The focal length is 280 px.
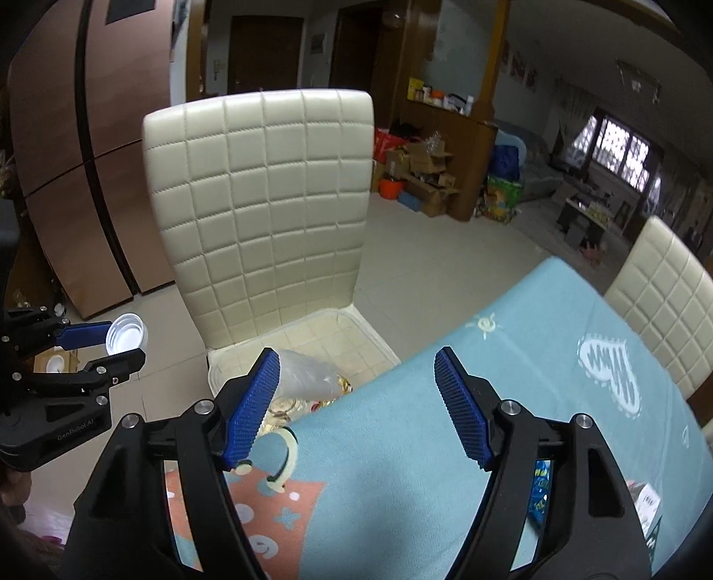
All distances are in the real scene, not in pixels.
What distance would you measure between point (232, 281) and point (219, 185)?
0.18 metres

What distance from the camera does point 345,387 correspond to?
504mm

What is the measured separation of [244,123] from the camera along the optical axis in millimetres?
338

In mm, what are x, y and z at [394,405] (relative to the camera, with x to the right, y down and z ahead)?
(33, 101, 218)

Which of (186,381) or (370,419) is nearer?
(370,419)

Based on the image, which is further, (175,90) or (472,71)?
(472,71)

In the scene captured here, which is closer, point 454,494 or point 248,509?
point 248,509

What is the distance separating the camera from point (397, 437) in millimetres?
196

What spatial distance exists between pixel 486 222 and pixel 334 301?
2.08 meters

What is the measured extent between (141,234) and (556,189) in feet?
16.48

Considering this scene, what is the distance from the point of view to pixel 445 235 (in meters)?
1.94

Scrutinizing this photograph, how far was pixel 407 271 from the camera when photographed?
1.59 m

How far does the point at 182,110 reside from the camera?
27.7 cm

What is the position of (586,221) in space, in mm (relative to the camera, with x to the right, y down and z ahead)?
(2428, -688, 2072)

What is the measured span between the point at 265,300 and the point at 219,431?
0.51m

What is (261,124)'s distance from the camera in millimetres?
353

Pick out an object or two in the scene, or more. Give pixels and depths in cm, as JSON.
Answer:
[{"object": "cap", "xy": [127, 340], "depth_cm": 15.6}, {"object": "tablecloth", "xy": [512, 357], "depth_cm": 26.5}]

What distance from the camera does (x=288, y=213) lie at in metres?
0.46
